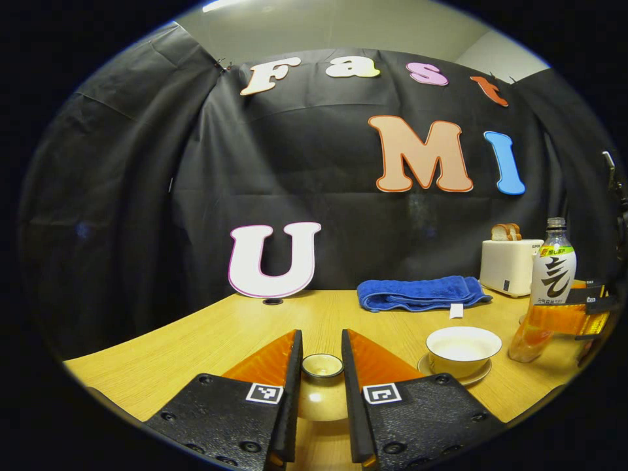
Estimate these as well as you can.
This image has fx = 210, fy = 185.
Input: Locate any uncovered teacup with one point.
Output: x=463, y=347
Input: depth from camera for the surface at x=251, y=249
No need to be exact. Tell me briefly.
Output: About 0.69 m from the camera.
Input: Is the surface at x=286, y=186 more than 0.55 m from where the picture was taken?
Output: Yep
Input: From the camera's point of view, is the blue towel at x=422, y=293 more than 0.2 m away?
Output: Yep
